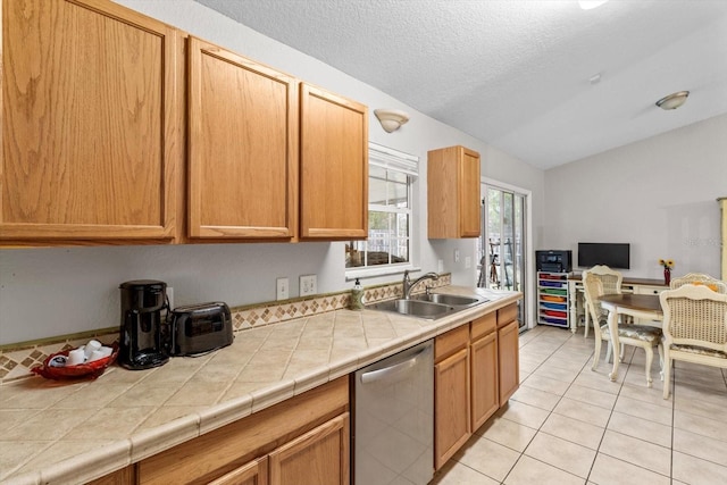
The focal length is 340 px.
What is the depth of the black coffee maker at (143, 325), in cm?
122.7
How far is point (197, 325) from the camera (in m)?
1.348
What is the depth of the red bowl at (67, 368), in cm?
107.0
